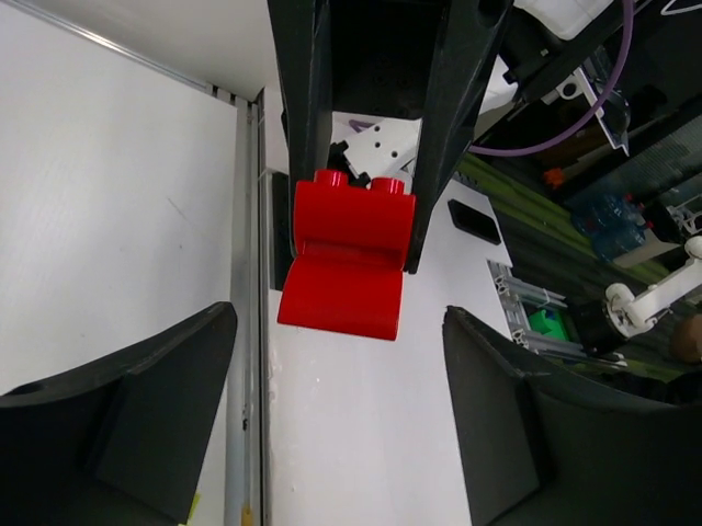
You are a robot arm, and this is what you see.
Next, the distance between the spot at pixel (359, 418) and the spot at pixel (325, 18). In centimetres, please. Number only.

45.6

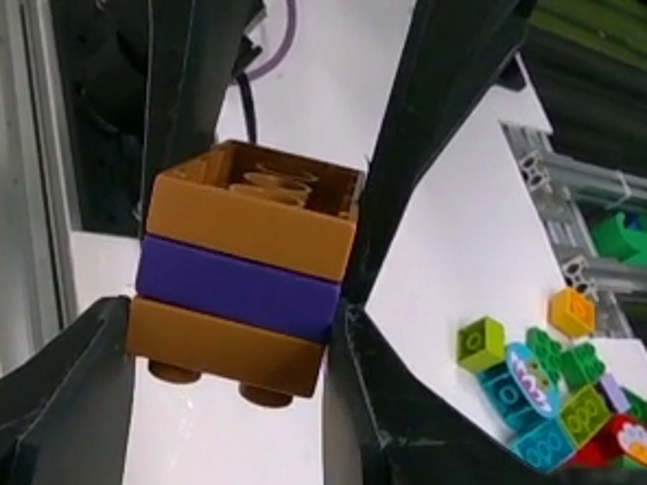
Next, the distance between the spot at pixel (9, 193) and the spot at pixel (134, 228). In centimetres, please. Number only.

7.7

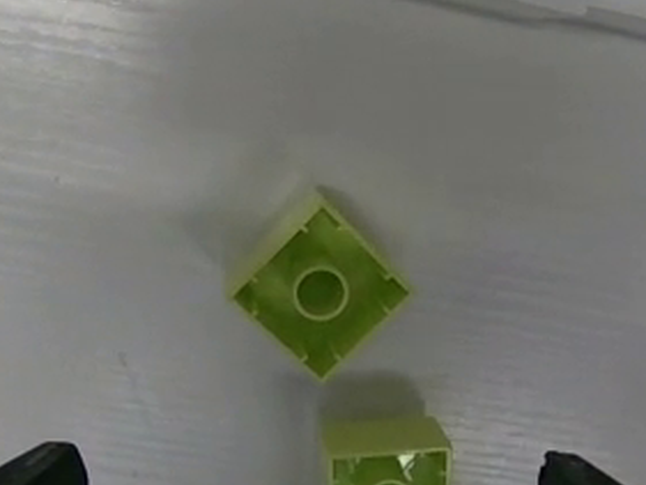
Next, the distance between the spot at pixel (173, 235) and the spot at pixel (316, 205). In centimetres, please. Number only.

3.8

